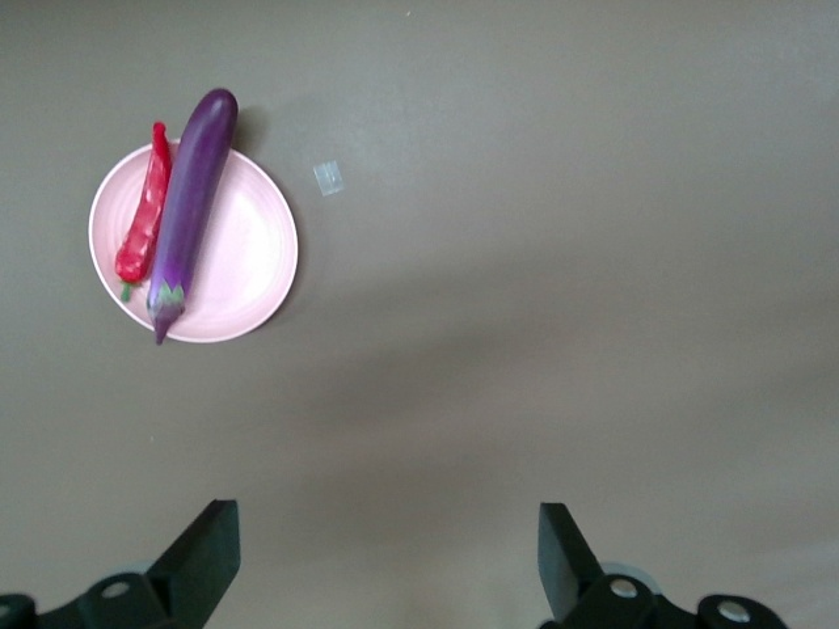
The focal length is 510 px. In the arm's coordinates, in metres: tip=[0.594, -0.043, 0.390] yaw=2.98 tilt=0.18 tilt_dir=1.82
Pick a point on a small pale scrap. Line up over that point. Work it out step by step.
Small pale scrap: at (328, 173)
Going straight down, the gripper lands at: (386, 285)
Offset right in the image ≈ -0.056 m
Offset up in the image ≈ 0.118 m
Image right, in the arm's axes = (cos(yaw), sin(yaw)) = (cos(2.98), sin(2.98)) = (-0.987, 0.161)
Image up, in the arm's axes = (-sin(yaw), cos(yaw)) = (-0.161, -0.987)
Move = offset right × image right + offset up × image up = -0.056 × (-0.987, 0.161) + 0.118 × (-0.161, -0.987) = (0.036, -0.125) m
Target = tip + move = (0.594, -0.043) + (0.036, -0.125) = (0.630, -0.168) m
Length of the move = √(0.036² + (-0.125)²) = 0.130 m
Lined up already (within 0.02 m)? 0.130 ≥ 0.02, so no
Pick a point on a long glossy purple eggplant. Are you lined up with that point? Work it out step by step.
Long glossy purple eggplant: at (207, 134)
Going straight down, the gripper lands at: (386, 285)
Offset right in the image ≈ -0.152 m
Offset up in the image ≈ 0.151 m
Image right, in the arm's axes = (cos(yaw), sin(yaw)) = (cos(2.98), sin(2.98)) = (-0.987, 0.161)
Image up, in the arm's axes = (-sin(yaw), cos(yaw)) = (-0.161, -0.987)
Move = offset right × image right + offset up × image up = -0.152 × (-0.987, 0.161) + 0.151 × (-0.161, -0.987) = (0.126, -0.174) m
Target = tip + move = (0.594, -0.043) + (0.126, -0.174) = (0.720, -0.217) m
Length of the move = √(0.126² + (-0.174)²) = 0.215 m
Lined up (within 0.02 m)? 0.215 ≥ 0.02, so no
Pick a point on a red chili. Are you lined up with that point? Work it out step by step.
Red chili: at (135, 256)
Going straight down, the gripper lands at: (386, 285)
Offset right in the image ≈ -0.243 m
Offset up in the image ≈ 0.043 m
Image right, in the arm's axes = (cos(yaw), sin(yaw)) = (cos(2.98), sin(2.98)) = (-0.987, 0.161)
Image up, in the arm's axes = (-sin(yaw), cos(yaw)) = (-0.161, -0.987)
Move = offset right × image right + offset up × image up = -0.243 × (-0.987, 0.161) + 0.043 × (-0.161, -0.987) = (0.233, -0.082) m
Target = tip + move = (0.594, -0.043) + (0.233, -0.082) = (0.827, -0.125) m
Length of the move = √(0.233² + (-0.082)²) = 0.247 m
Lined up (within 0.02 m)? 0.247 ≥ 0.02, so no
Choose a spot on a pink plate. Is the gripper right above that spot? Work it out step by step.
Pink plate: at (249, 249)
Going straight down, the gripper lands at: (386, 285)
Offset right in the image ≈ -0.140 m
Offset up in the image ≈ 0.043 m
Image right, in the arm's axes = (cos(yaw), sin(yaw)) = (cos(2.98), sin(2.98)) = (-0.987, 0.161)
Image up, in the arm's axes = (-sin(yaw), cos(yaw)) = (-0.161, -0.987)
Move = offset right × image right + offset up × image up = -0.140 × (-0.987, 0.161) + 0.043 × (-0.161, -0.987) = (0.131, -0.065) m
Target = tip + move = (0.594, -0.043) + (0.131, -0.065) = (0.725, -0.108) m
Length of the move = √(0.131² + (-0.065)²) = 0.146 m
Lined up (within 0.02 m)? 0.146 ≥ 0.02, so no
